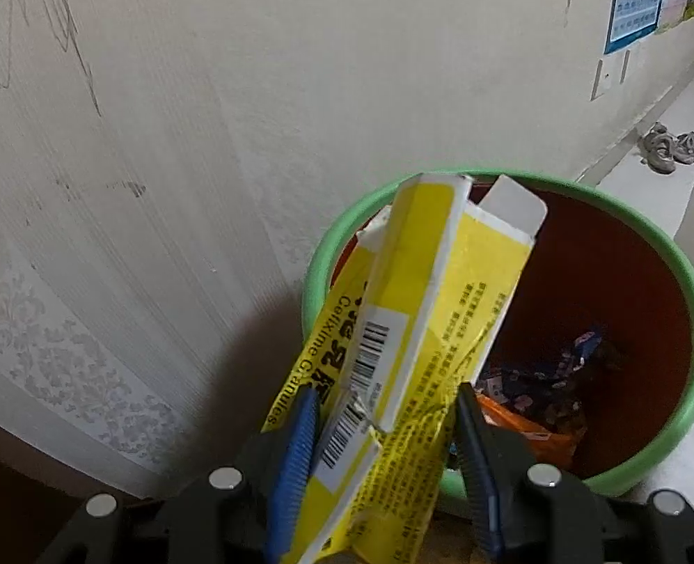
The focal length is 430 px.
Pixel <392, 348> or pixel <520, 349>, which one's closer?
(1) pixel <392, 348> (2) pixel <520, 349>
=> 1
Compute the norm of the vector from pixel <344, 346> to pixel <520, 349>.
(1) 17.3 cm (2) 107.3 cm (3) 31.8 cm (4) 58.4 cm
=> 3
From where the camera is, is pixel <404, 277> the more distant one compared to pixel <466, 123>?
(1) Yes (2) No
=> 2
